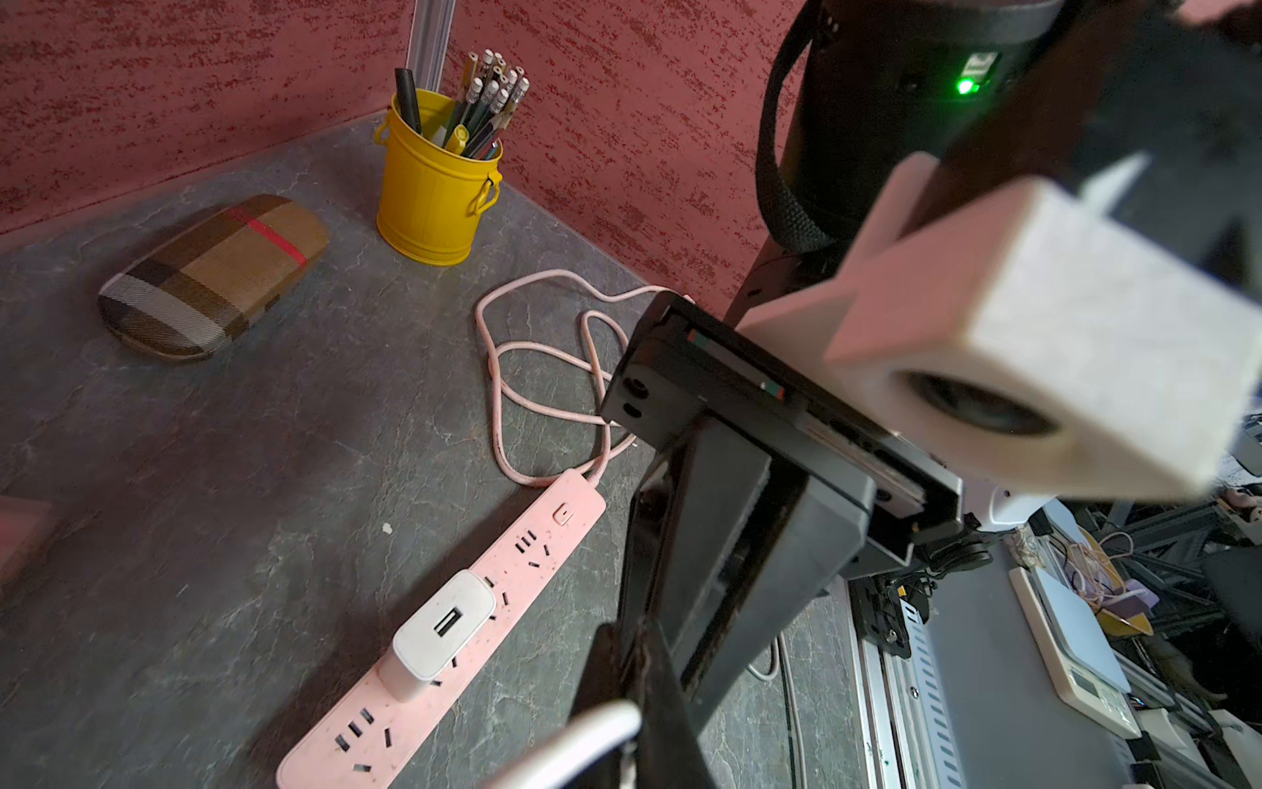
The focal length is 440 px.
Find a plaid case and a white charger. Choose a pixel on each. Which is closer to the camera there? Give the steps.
Plaid case: at (213, 274), depth: about 29.6 cm
White charger: at (444, 625), depth: about 20.7 cm
Compare the depths: 20.7 < 29.6
Answer: white charger
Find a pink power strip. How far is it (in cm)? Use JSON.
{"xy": [526, 559], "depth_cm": 30.3}
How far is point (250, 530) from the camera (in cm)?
26.0
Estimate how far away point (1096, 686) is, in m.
0.59
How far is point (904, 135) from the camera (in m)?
0.12
